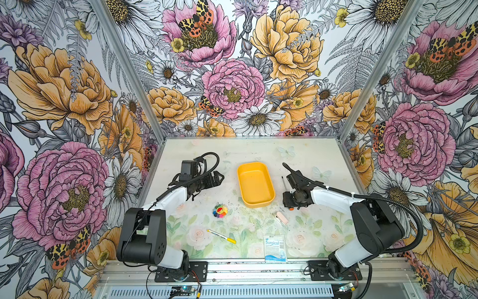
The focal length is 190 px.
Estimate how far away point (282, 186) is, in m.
1.013
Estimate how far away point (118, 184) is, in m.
0.851
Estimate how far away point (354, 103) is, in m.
1.093
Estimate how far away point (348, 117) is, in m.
1.153
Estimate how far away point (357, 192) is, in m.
1.000
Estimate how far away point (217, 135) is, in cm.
127.6
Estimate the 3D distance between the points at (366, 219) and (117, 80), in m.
1.069
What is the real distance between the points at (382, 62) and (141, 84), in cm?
118.7
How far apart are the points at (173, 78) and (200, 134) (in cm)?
39.7
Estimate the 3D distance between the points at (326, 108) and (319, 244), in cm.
73.9
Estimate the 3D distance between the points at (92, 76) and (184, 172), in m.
0.491
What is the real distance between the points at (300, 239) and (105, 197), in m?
0.840
